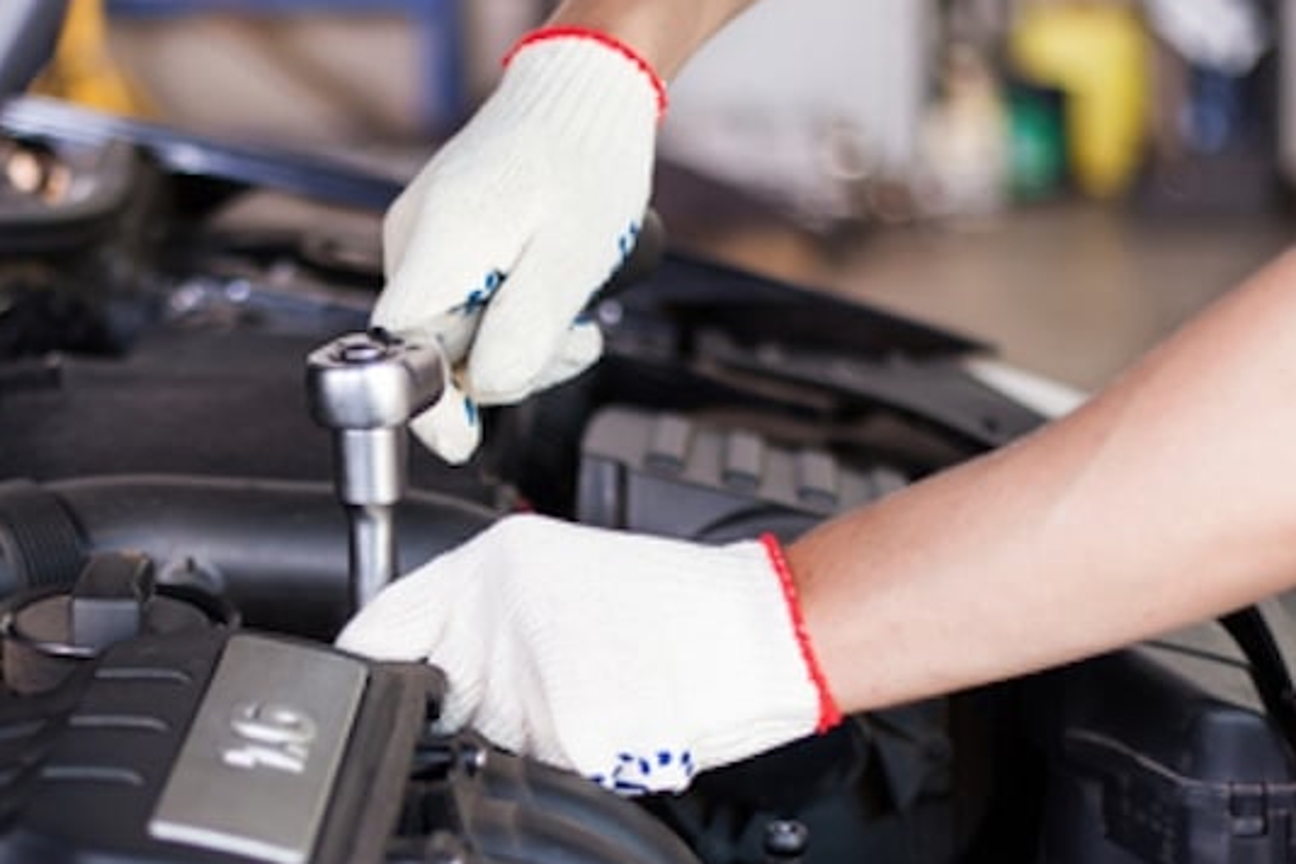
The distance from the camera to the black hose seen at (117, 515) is 6 feet.
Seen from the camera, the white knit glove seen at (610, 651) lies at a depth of 5 feet.
